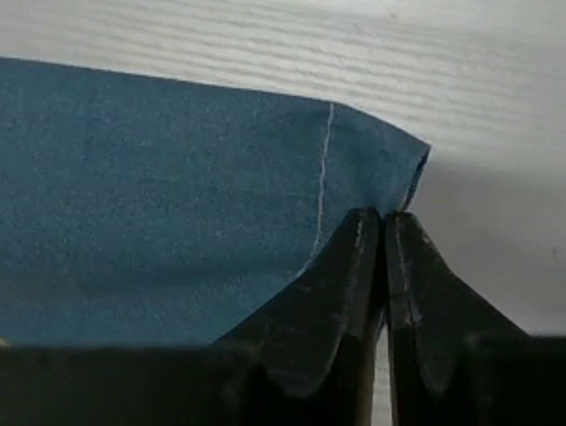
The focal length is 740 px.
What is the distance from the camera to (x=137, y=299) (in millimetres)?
210

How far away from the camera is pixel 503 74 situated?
222mm

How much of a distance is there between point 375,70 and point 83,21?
3.92 inches

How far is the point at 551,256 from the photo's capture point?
0.730 feet

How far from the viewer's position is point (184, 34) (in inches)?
9.58

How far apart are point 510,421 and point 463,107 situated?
0.203 metres

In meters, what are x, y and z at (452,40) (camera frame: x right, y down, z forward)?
(0.053, -0.054, 0.224)

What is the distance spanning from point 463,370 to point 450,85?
0.665ft

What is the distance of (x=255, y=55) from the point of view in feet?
0.783

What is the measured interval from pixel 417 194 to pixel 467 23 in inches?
2.21

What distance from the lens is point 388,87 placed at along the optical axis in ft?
0.754

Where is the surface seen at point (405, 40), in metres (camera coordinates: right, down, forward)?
(0.039, -0.054, 0.228)

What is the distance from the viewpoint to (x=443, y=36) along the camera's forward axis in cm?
22.5

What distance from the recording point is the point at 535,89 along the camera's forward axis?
0.721 ft

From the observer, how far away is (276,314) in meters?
0.093

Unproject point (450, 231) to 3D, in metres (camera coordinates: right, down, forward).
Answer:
(0.052, 0.006, 0.229)

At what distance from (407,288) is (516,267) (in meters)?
0.138

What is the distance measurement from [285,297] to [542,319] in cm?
15.0
